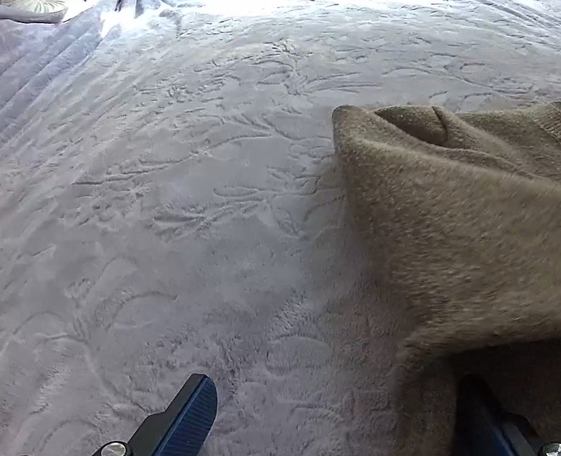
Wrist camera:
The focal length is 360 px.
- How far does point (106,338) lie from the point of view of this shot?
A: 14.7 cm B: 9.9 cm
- A
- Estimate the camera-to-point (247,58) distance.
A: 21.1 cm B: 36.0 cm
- B
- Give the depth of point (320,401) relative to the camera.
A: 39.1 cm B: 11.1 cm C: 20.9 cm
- B
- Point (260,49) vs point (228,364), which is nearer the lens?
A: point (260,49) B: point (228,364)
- B
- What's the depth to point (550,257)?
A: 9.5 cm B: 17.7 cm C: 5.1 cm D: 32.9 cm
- A
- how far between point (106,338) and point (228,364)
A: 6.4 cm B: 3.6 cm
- A
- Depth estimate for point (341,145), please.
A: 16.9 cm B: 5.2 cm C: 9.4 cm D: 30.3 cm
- A
